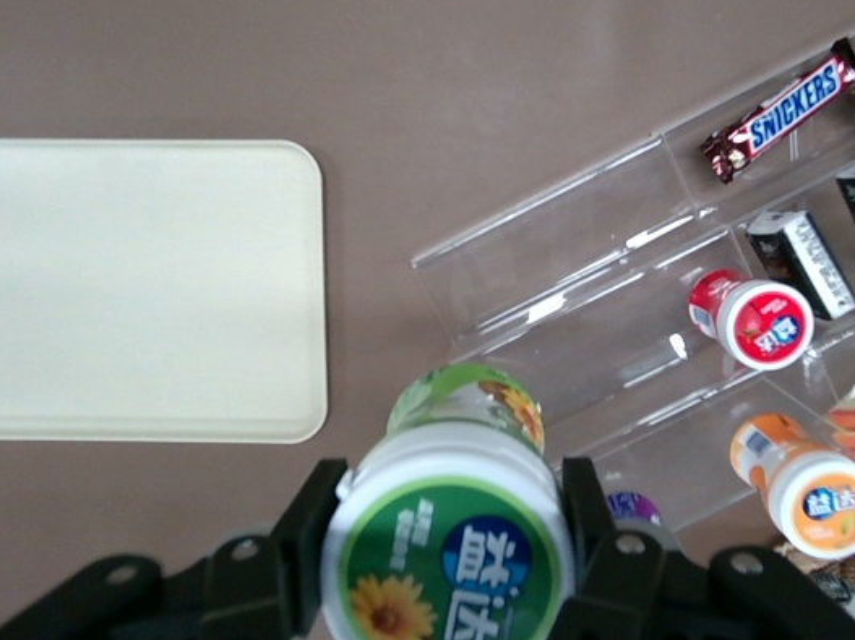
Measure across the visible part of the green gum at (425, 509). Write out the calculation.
Real size: about 4.6 cm
Edge pixels: (335, 509), (560, 509)
Size in pixels = 560 - 335 = 225 px
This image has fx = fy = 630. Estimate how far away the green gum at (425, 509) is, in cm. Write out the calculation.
Depth = focal length * real size / size in pixels = 630 * 4.6 / 225 = 12.9 cm
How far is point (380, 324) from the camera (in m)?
0.556
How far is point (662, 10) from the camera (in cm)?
52.6
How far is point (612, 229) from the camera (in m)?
0.545
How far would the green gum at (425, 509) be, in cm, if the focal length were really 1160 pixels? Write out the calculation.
Depth = focal length * real size / size in pixels = 1160 * 4.6 / 225 = 23.7 cm
